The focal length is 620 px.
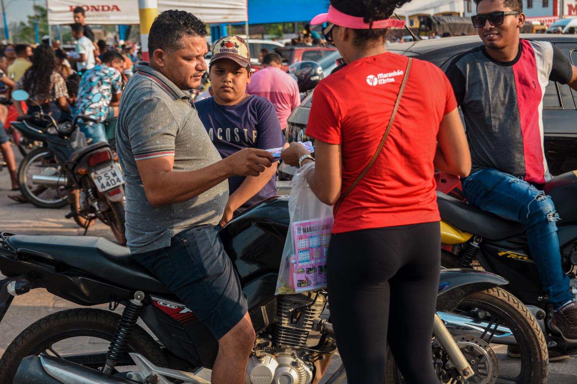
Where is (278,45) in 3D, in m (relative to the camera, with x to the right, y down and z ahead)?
(-0.40, -5.73, 24.09)

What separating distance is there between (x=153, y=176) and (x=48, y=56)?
6.76 meters

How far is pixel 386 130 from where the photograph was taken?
1973 mm

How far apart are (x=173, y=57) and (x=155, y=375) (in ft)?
4.31

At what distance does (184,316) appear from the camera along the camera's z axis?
2605 millimetres

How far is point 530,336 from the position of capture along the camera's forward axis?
2900 mm

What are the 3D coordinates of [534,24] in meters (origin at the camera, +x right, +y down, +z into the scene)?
(7.96, -5.41, 19.97)

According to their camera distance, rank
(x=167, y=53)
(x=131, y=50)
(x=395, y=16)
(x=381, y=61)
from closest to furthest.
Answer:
(x=381, y=61), (x=167, y=53), (x=395, y=16), (x=131, y=50)

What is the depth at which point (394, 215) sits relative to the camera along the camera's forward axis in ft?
6.68

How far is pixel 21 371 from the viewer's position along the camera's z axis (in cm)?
253

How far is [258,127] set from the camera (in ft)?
10.9

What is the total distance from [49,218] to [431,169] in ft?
19.7

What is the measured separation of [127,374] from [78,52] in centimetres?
1024

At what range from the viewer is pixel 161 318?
2643mm

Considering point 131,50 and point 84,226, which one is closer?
point 84,226

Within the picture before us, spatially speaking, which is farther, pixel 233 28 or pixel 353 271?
pixel 233 28

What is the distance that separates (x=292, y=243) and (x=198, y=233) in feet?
1.34

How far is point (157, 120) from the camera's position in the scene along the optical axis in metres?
2.26

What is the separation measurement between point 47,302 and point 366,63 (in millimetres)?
3607

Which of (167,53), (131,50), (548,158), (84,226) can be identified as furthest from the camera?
(131,50)

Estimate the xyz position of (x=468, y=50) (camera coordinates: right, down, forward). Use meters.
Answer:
(0.99, -0.78, 3.40)

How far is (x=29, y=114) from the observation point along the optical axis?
8.09 metres

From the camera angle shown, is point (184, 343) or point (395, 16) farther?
point (395, 16)
